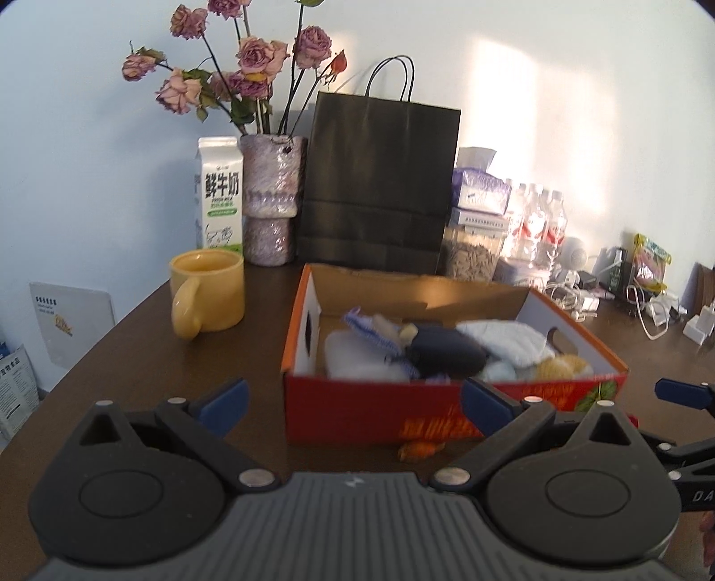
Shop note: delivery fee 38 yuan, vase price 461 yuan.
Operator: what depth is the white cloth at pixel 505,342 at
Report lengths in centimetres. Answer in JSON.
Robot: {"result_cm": 30.5}
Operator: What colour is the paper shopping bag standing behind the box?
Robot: Black
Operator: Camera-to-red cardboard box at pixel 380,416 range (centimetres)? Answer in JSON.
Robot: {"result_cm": 22.9}
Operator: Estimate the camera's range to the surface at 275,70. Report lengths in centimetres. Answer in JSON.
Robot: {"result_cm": 40.3}
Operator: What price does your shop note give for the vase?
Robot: 461 yuan
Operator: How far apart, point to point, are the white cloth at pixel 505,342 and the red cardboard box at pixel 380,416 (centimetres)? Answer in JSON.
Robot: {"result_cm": 15.6}
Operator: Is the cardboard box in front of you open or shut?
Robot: Open
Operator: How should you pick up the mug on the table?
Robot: Grip it gently by its handle and keep it upright in case there is liquid inside.
